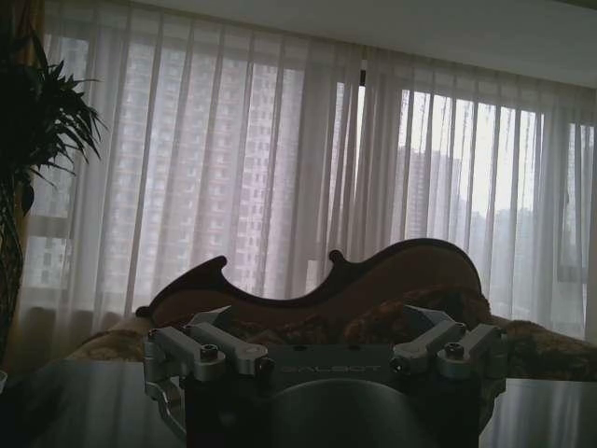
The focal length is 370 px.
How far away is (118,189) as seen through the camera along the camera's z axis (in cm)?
213.4

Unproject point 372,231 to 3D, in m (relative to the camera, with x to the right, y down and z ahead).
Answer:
(0.481, 0.025, 2.398)

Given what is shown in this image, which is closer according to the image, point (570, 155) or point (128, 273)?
point (128, 273)

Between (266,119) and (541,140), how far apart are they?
199.6 centimetres

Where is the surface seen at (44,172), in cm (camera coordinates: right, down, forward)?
(-142.3, -30.6, 203.7)

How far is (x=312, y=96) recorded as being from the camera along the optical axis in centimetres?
235.3

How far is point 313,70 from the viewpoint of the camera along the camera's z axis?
2359 millimetres

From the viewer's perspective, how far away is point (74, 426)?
0.332 meters

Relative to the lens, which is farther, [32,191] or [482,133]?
[482,133]

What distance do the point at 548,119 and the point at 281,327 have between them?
252.1cm

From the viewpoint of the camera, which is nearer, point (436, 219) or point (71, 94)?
point (71, 94)

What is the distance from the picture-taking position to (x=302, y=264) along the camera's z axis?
2.301 m

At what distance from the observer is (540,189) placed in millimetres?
2625

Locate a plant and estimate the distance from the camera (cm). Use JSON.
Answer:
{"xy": [38, 140], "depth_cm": 142.1}

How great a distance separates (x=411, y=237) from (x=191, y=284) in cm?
147.2

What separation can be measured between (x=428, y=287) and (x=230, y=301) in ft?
2.868

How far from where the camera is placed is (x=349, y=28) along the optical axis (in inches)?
81.36

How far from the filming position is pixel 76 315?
6.837 feet
